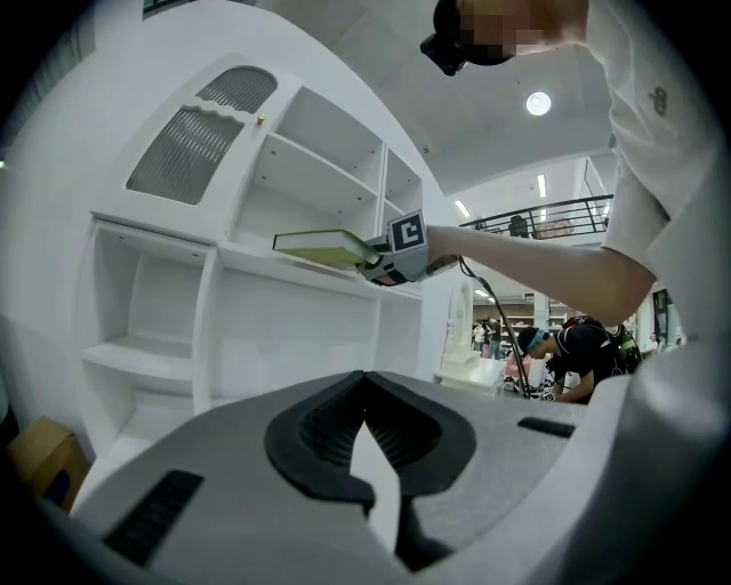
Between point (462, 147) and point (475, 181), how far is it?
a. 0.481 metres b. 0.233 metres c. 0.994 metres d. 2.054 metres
c. 0.994 metres
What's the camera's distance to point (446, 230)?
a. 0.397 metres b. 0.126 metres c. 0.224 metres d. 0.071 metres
c. 0.224 metres
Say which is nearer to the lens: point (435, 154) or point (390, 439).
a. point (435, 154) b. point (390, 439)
b. point (390, 439)
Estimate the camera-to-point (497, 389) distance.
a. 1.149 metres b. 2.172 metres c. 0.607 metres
a. 1.149 metres
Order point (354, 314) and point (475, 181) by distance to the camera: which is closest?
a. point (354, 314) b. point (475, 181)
a. point (354, 314)
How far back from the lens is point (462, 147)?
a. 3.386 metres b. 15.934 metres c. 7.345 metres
a. 3.386 metres
